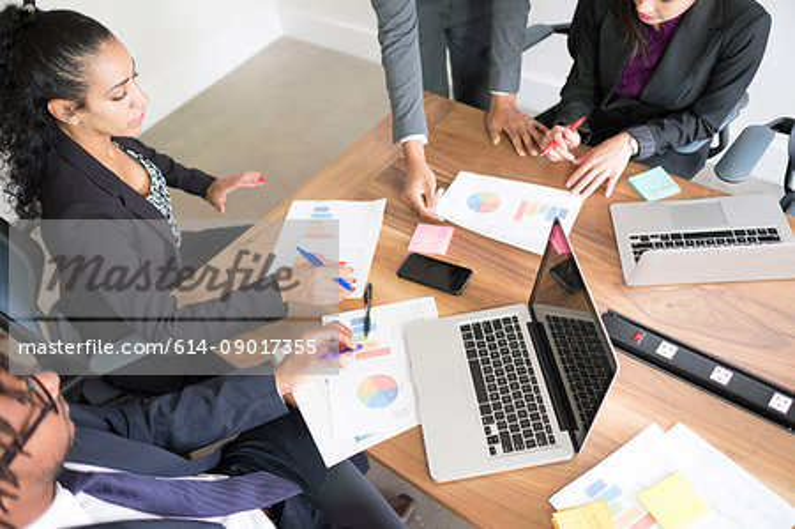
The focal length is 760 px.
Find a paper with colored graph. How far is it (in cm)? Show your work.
Pixel: (366, 384)
Endpoints: (325, 462), (412, 299)
Size in the image = sqrt((412 - 325)**2 + (462 - 299)**2) = 185 px
True size ~ 29.7 cm
Distance from the camera = focal length * true size / size in the image = 760 * 29.7 / 185 = 122.0 cm
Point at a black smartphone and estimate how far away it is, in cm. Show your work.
Pixel: (435, 273)
Endpoints: (401, 264), (469, 280)
Size in the image = sqrt((469 - 401)**2 + (280 - 264)**2) = 70 px
True size ~ 12.5 cm
Distance from the camera = focal length * true size / size in the image = 760 * 12.5 / 70 = 135.7 cm
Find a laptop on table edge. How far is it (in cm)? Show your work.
Pixel: (532, 377)
Endpoints: (430, 473), (589, 292)
Size in the image = sqrt((589 - 430)**2 + (473 - 292)**2) = 241 px
True size ~ 37.3 cm
Distance from the camera = focal length * true size / size in the image = 760 * 37.3 / 241 = 117.6 cm
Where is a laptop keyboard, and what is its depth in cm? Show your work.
Pixel: (702, 239)
Endpoints: (629, 243), (778, 234)
Size in the image = sqrt((778 - 629)**2 + (243 - 234)**2) = 149 px
True size ~ 26.5 cm
Distance from the camera = focal length * true size / size in the image = 760 * 26.5 / 149 = 135.2 cm
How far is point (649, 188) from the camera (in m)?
1.465
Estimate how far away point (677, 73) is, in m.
1.596
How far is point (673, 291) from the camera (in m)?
1.315
